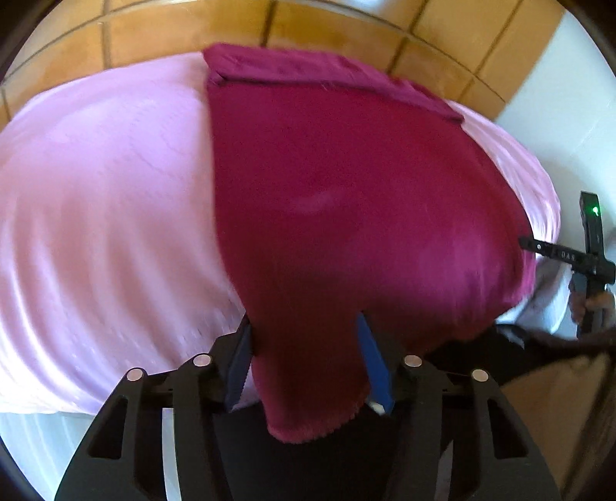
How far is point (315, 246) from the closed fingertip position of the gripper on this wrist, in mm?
40

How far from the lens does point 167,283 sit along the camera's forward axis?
110 millimetres

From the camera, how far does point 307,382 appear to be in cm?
10.6

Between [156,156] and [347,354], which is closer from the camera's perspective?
[347,354]

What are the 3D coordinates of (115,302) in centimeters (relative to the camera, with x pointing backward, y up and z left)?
(-9.5, -2.6, 10.6)

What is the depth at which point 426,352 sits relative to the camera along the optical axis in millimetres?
129

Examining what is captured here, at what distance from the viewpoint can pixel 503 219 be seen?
0.656ft

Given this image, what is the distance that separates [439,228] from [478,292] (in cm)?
6.2

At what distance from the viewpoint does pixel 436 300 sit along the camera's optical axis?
14.1 cm

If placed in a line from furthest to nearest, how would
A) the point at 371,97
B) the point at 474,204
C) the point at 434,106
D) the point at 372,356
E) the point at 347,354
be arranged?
1. the point at 434,106
2. the point at 371,97
3. the point at 474,204
4. the point at 347,354
5. the point at 372,356

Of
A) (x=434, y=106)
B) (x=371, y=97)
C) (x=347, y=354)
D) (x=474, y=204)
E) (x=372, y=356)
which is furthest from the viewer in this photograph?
(x=434, y=106)

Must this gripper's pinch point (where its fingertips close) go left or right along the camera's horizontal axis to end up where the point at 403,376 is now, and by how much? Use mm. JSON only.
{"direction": "right", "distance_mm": 33}

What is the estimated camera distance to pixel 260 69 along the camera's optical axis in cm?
20.3

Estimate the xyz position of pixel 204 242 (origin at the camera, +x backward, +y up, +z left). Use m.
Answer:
(-0.124, 0.007, 0.059)

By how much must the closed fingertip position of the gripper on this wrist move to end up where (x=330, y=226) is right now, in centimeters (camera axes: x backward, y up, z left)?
(-0.9, 5.2, -1.3)

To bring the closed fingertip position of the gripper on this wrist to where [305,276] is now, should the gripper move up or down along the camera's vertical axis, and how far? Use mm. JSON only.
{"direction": "up", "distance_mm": 24}

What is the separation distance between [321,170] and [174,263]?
0.11 m

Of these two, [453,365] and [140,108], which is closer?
[453,365]

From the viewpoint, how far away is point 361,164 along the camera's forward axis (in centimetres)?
17.1

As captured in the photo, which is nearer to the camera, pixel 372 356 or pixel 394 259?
pixel 372 356

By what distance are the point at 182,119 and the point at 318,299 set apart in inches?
7.53

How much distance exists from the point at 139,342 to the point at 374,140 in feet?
0.77

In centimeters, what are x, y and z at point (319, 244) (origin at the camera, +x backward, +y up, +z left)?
(-13.3, 0.6, -0.6)

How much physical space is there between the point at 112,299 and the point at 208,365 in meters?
0.08

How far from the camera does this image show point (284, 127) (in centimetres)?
17.2

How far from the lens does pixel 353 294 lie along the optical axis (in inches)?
5.01

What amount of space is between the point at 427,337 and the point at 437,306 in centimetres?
2.2
